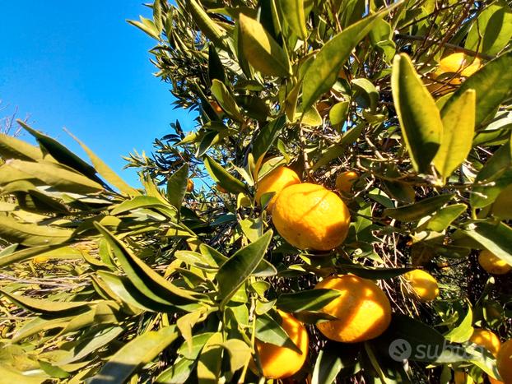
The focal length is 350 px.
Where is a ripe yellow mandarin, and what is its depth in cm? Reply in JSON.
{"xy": [355, 310], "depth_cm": 29.3}
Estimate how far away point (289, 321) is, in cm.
31.7
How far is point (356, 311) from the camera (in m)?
0.29
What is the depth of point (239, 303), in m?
0.28
